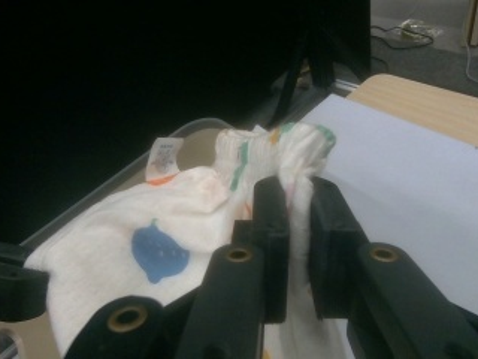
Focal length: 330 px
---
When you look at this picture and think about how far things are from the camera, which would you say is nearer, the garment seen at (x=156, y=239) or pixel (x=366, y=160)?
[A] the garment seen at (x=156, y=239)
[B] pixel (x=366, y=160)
[A] the garment seen at (x=156, y=239)
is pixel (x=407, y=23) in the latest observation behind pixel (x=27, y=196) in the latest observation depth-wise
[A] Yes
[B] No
[A] Yes
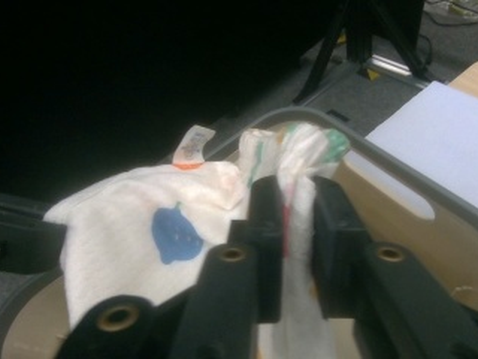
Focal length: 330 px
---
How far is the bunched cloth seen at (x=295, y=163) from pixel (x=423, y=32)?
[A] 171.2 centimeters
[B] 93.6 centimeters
[A] 171.2 centimeters
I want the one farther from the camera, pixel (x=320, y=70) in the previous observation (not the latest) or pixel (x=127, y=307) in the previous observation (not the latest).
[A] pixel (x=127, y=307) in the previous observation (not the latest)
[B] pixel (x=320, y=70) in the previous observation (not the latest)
[B] pixel (x=320, y=70) in the previous observation (not the latest)
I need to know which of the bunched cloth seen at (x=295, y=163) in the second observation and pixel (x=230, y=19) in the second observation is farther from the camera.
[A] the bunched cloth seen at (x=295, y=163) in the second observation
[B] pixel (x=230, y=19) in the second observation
[B] pixel (x=230, y=19) in the second observation
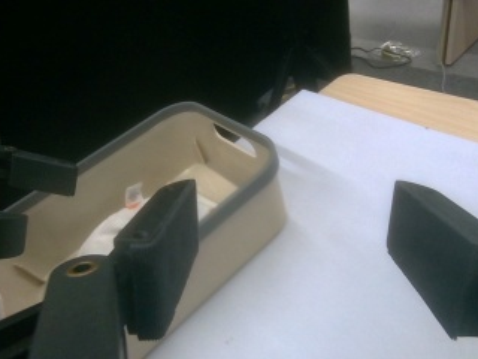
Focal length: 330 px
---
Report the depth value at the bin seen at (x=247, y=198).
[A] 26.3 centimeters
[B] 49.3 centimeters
[A] 26.3 centimeters
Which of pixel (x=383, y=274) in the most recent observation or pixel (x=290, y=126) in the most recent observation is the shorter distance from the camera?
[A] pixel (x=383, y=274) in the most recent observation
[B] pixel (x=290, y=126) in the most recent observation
[A] pixel (x=383, y=274) in the most recent observation
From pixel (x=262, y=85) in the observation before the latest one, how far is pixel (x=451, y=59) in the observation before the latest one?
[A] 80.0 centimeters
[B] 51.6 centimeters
[A] 80.0 centimeters
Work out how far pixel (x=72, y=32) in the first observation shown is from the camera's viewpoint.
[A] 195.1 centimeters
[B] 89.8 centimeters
[B] 89.8 centimeters
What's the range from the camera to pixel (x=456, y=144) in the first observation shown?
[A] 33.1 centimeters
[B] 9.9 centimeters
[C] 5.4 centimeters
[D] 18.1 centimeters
[A] 33.1 centimeters
